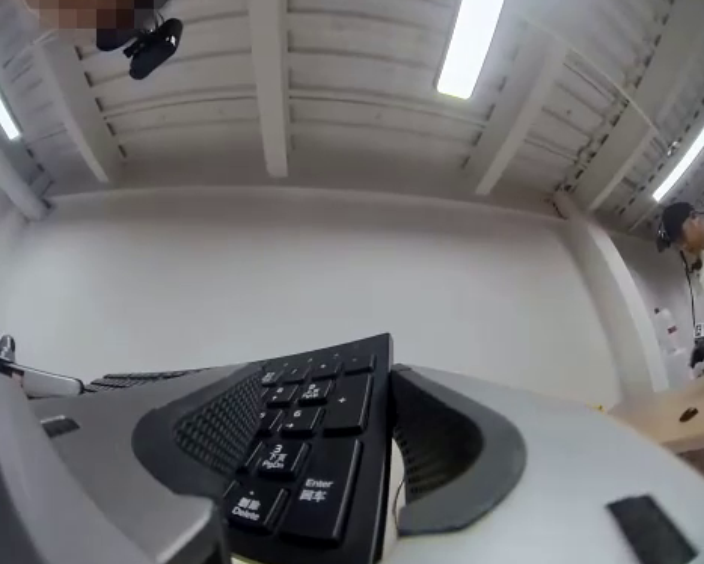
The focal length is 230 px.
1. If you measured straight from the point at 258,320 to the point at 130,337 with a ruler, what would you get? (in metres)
around 0.77 m
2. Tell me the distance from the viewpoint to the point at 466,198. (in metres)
around 1.76 m
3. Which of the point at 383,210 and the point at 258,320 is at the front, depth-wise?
the point at 258,320
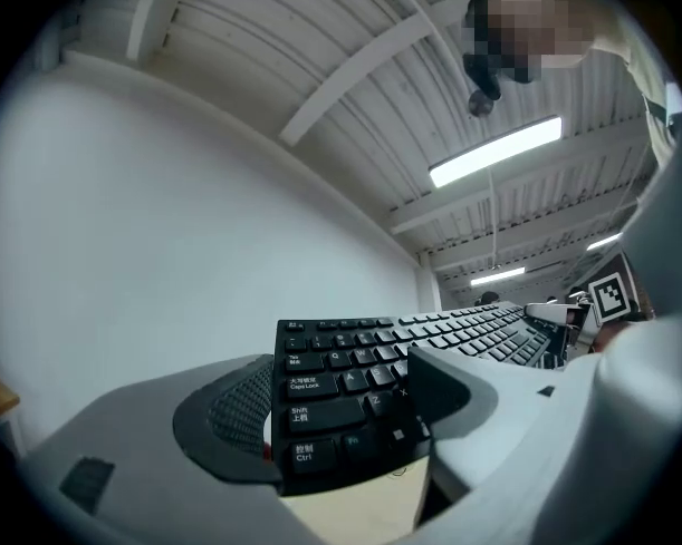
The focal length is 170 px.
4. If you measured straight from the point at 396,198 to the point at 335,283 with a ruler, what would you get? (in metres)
around 1.53 m
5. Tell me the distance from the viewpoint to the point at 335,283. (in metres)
around 1.42 m
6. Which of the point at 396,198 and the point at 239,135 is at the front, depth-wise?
the point at 239,135
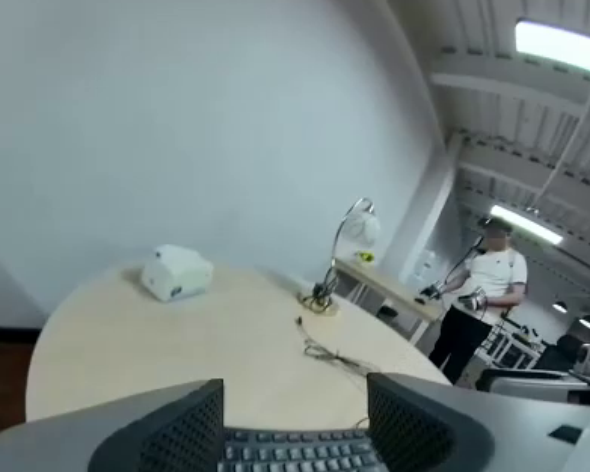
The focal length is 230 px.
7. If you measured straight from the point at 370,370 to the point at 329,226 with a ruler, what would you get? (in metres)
around 1.45 m
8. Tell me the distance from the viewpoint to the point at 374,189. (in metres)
around 2.10 m
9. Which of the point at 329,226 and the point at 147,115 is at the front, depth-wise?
the point at 147,115
